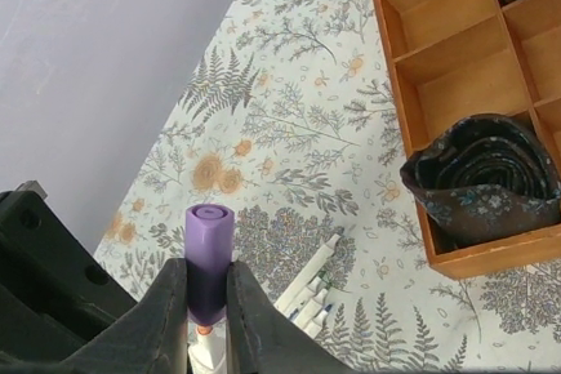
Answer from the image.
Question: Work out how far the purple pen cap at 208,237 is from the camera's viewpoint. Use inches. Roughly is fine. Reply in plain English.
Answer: The depth of the purple pen cap at 208,237 is 5 in.

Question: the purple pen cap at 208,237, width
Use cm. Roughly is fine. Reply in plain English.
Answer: To grasp the purple pen cap at 208,237, the gripper must open about 1 cm.

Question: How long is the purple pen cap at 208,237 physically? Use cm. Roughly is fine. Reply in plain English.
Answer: Lengthwise, the purple pen cap at 208,237 comes in at around 3 cm.

